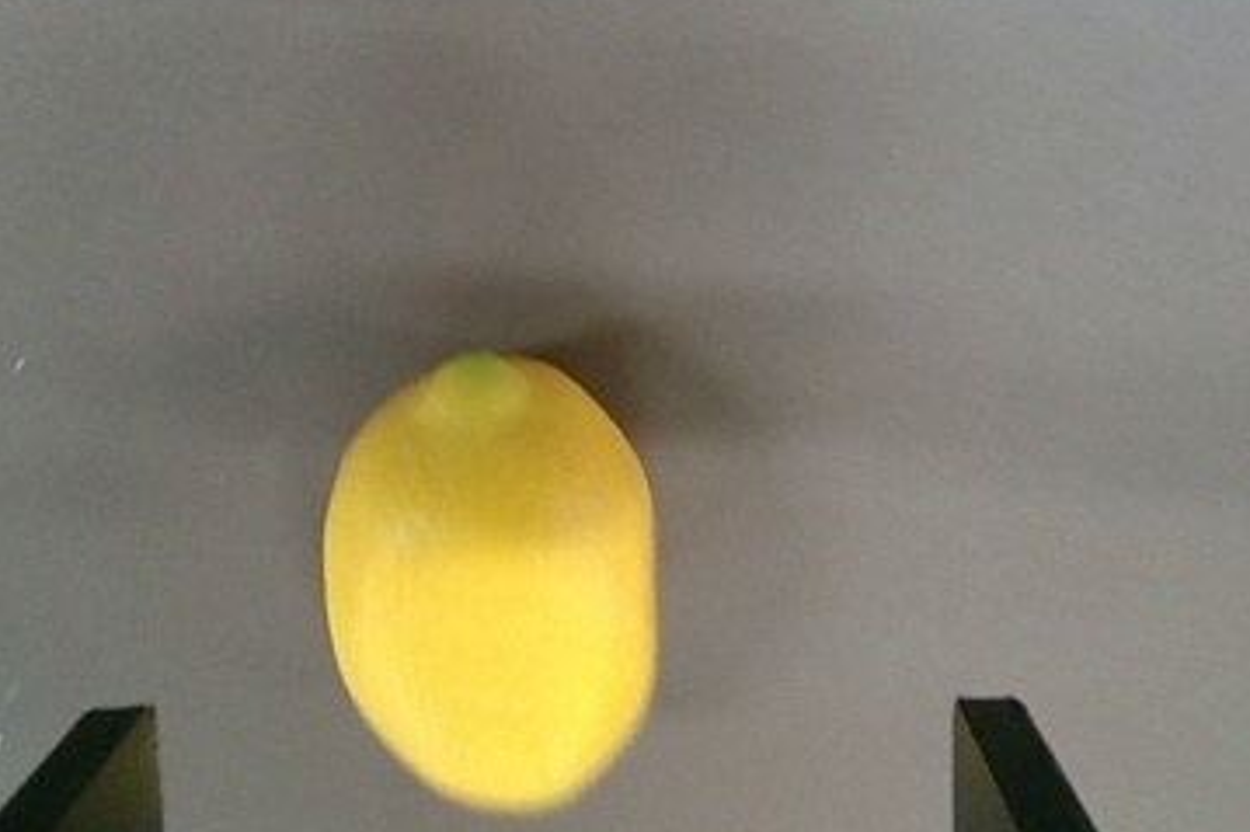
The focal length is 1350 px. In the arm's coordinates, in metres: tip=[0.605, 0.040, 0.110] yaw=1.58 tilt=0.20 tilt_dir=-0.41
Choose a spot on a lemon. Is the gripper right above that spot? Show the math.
Lemon: pixel (485, 558)
Going straight down, the gripper lands at: (617, 431)
Gap right in the image ≈ -0.020 m
Gap up in the image ≈ -0.013 m
Image right, in the arm's axes = (cos(yaw), sin(yaw)) = (cos(1.58), sin(1.58)) = (-0.009, 1.000)
Image up, in the arm's axes = (-sin(yaw), cos(yaw)) = (-1.000, -0.009)
Move = gap right × image right + gap up × image up = -0.020 × (-0.009, 1.000) + (-0.013) × (-1.000, -0.009) = (0.013, -0.020) m
Goal = tip + move = (0.605, 0.040) + (0.013, -0.020) = (0.618, 0.020) m
Length of the move = √(0.013² + (-0.020)²) = 0.024 m
Lined up (within 0.02 m)? 0.024 ≥ 0.02, so no
